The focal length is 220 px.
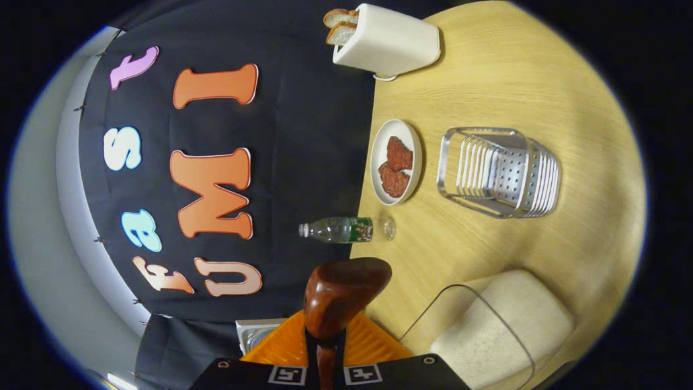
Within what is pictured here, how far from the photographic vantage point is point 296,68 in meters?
0.561

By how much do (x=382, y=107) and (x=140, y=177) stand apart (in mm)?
905

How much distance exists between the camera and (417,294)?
1.313ft

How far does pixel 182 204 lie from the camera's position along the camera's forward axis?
62.4 centimetres

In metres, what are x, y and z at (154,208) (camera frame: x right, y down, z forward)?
(-0.741, 0.039, 0.593)

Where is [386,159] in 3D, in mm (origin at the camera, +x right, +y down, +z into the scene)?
(103, -102, 538)

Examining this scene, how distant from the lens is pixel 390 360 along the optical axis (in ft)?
0.198

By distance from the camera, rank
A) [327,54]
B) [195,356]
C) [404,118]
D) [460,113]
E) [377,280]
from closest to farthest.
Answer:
[377,280], [460,113], [404,118], [327,54], [195,356]

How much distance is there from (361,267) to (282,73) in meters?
0.695

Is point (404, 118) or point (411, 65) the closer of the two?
point (411, 65)

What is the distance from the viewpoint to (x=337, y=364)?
0.204 feet

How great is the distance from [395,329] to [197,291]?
92.4cm

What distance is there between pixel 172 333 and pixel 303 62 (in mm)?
1669

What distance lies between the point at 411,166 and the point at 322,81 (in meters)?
0.432

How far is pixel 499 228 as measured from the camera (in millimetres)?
233

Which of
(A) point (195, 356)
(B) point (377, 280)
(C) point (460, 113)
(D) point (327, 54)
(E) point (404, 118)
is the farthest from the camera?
(A) point (195, 356)

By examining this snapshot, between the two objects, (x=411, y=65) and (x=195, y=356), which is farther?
(x=195, y=356)

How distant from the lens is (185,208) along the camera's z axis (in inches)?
24.83

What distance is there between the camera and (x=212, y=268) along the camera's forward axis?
2.415 feet

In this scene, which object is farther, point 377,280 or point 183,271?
point 183,271

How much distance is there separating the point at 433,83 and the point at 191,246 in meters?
0.982

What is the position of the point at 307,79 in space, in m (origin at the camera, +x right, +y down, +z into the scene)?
(-0.109, -0.416, 0.583)

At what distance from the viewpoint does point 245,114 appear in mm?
581
